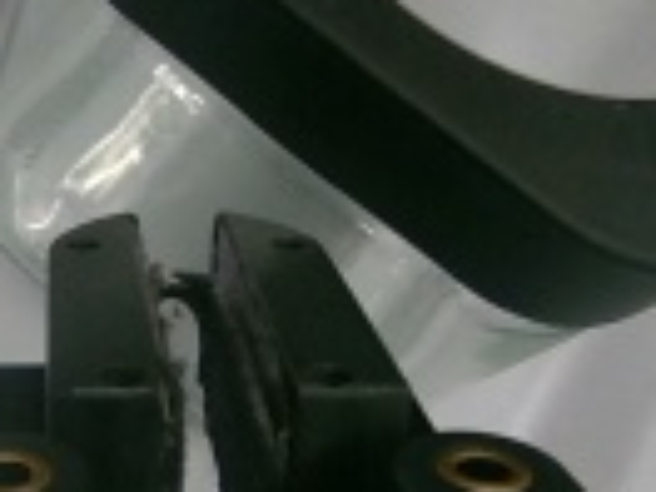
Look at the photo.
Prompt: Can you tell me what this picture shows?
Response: A blurry close-up shows a black two-fingered gripper in front of a clear, shiny object with a thick, dark, rounded band along it, on a pale surface.

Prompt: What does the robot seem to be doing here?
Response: Possibly reaching for a clear object

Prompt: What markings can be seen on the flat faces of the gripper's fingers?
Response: Small dark round holes

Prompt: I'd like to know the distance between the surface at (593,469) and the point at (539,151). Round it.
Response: About 11 centimeters.

